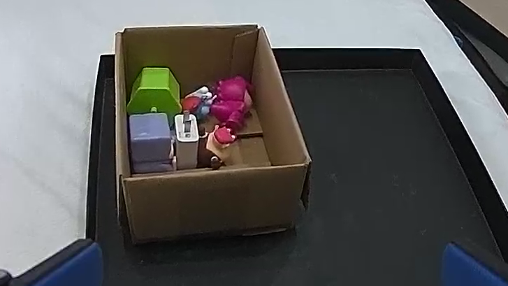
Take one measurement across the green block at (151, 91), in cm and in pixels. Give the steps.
True span ≈ 4.9 cm
Opposite edges: (132, 88), (179, 97)
Span in the image = √((179 − 132)² + (97 − 88)²) = 48 px
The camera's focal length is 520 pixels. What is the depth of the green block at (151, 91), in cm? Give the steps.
Distance = focal length × true span ÷ span in the image = 520 × 4.9 ÷ 48 = 53.1 cm
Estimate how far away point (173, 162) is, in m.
0.494
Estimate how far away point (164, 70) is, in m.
0.541
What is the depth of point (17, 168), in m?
0.488
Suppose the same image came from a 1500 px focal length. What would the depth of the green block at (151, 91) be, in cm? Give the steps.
Distance = focal length × true span ÷ span in the image = 1500 × 4.9 ÷ 48 = 153.1 cm
